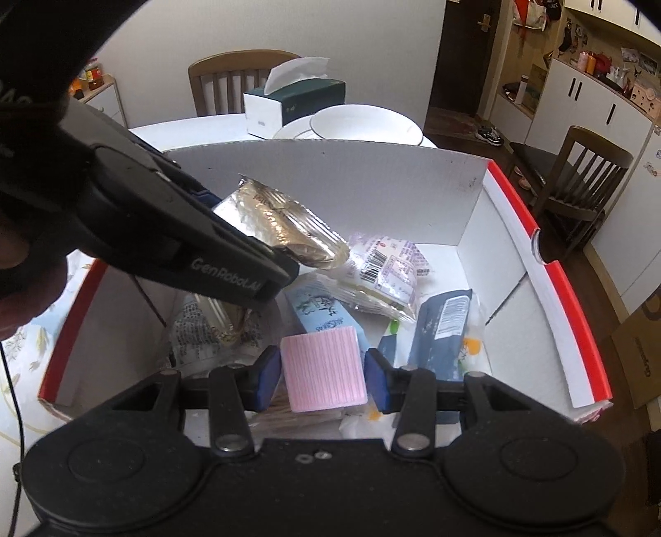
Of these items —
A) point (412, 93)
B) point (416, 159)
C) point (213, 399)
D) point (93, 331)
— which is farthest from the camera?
point (412, 93)

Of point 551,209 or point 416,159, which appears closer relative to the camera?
point 416,159

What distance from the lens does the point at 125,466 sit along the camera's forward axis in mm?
42

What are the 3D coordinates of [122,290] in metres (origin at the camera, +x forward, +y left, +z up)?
(0.165, 0.128, -0.005)

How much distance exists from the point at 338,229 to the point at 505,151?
256.3 centimetres

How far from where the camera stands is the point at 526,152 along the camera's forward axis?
45.95 inches

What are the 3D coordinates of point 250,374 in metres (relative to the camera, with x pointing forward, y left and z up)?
(0.103, 0.026, -0.032)

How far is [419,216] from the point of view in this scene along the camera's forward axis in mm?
271

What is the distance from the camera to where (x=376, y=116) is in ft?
1.015

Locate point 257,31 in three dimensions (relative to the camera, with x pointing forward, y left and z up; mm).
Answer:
(806, 236, 894)

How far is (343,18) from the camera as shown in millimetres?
781

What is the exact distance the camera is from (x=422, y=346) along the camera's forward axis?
18.0 centimetres

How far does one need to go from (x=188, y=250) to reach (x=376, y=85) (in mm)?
1214

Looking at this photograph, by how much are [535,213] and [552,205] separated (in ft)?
0.312

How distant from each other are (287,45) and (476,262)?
1.069 meters

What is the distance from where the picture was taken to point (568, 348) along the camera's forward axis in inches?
5.10

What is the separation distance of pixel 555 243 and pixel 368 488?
1925 mm

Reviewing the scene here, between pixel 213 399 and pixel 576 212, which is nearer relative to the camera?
pixel 213 399

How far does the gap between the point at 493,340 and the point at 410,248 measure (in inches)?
3.99

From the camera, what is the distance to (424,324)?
19.4cm

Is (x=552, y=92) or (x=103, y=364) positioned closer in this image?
(x=103, y=364)

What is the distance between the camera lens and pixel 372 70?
95.1cm

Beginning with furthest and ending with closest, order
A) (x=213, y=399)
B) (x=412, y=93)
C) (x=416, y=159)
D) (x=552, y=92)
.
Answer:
(x=552, y=92), (x=412, y=93), (x=416, y=159), (x=213, y=399)
